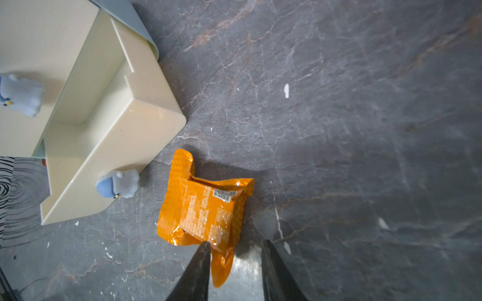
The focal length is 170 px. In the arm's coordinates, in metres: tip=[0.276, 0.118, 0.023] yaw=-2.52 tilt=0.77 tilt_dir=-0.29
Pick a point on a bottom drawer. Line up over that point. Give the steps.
Bottom drawer: at (145, 125)
Where the gripper would land: (250, 235)
Error right in the image: about -0.070 m
Error up in the image: about 0.071 m
Image right, in the arm's axes = (cos(yaw), sin(yaw)) = (cos(-2.52), sin(-2.52)) = (-0.813, -0.582)
Image up, in the arm's axes = (-sin(yaw), cos(yaw)) = (0.582, -0.813)
Move = error right * image right + error up * image up = -0.070 * (-0.813, -0.582) + 0.071 * (0.582, -0.813) = (0.098, -0.017) m
New position = tip + move = (0.276, 0.118) + (0.098, -0.017) = (0.374, 0.101) m
Distance to move = sqrt(0.098^2 + (-0.017)^2) = 0.099 m
Lined up to begin with (within 0.02 m)? 0.099 >= 0.02, so no
